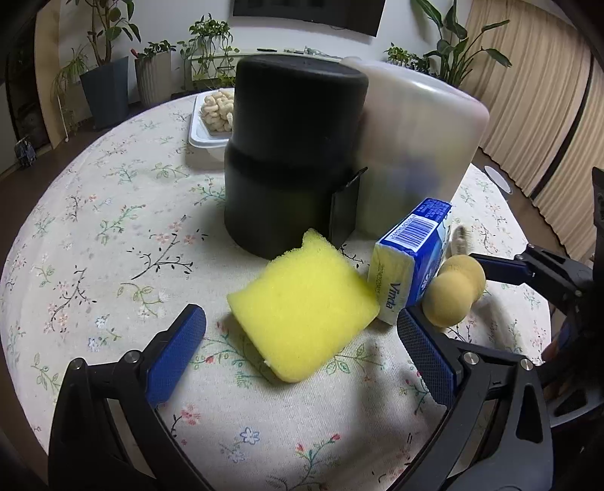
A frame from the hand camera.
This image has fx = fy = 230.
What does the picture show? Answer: A gripper reaches over a round table with a floral cloth, holding a sponge, a small blue and white packet, containers and other items, with potted plants behind.
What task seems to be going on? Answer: Picking up or placing a yellow sponge.
Give me the depth of pixel column 234, row 371. Answer: Pixel column 234, row 371 sits about 0.104 metres away.
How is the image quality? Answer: The scene is evenly lit and mostly clear, with wide-angle distortion and dark corners.
